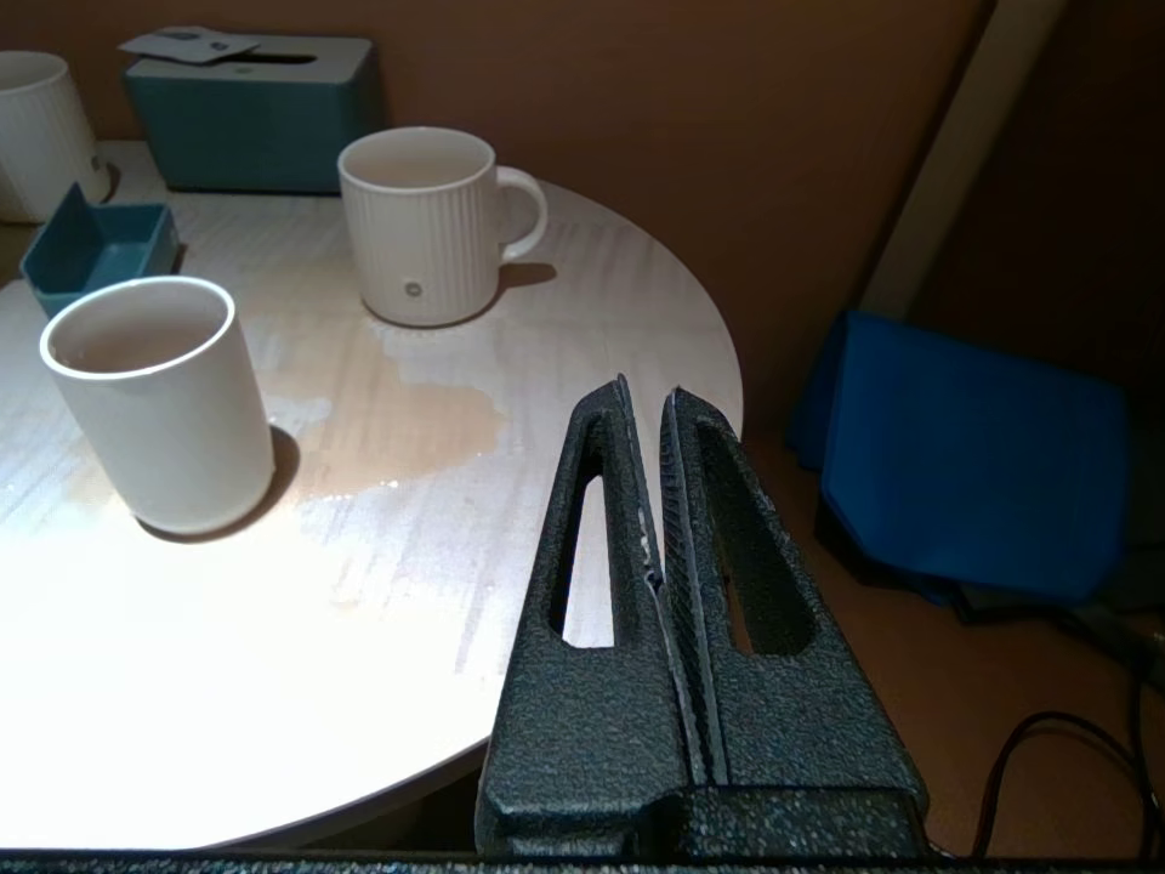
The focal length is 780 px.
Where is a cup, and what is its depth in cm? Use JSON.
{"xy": [410, 220], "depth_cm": 45.6}
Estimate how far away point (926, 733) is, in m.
0.620
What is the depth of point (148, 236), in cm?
56.1
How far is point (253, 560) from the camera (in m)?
0.364
